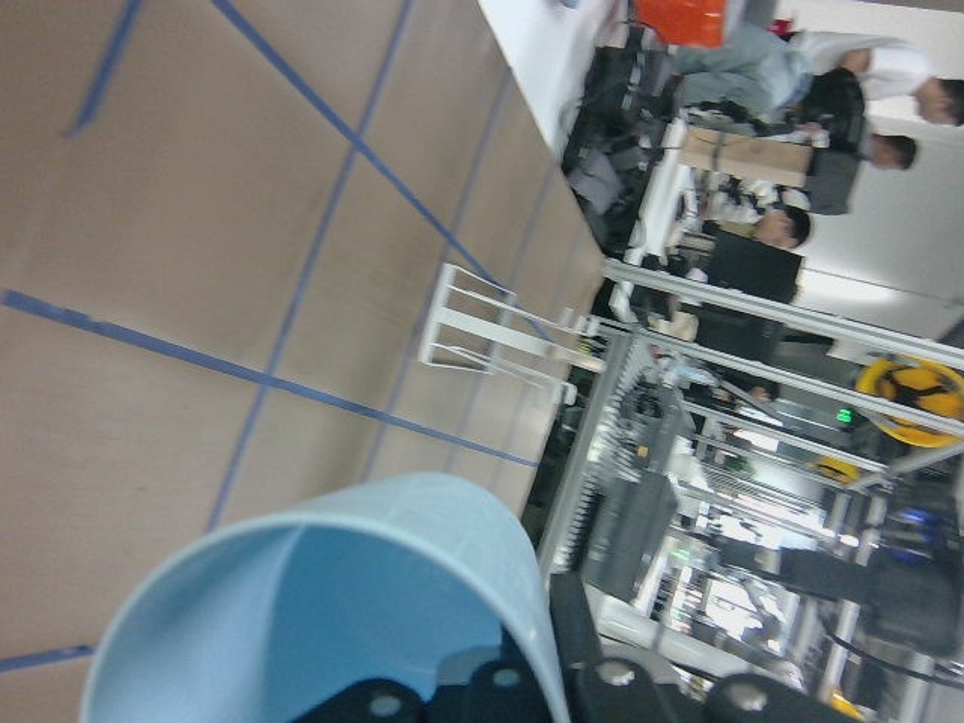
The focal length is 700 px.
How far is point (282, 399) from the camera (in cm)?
67.1
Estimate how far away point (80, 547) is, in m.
0.51
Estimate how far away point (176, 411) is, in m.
0.56
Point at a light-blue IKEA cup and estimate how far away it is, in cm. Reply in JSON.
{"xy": [393, 576], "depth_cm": 20.0}
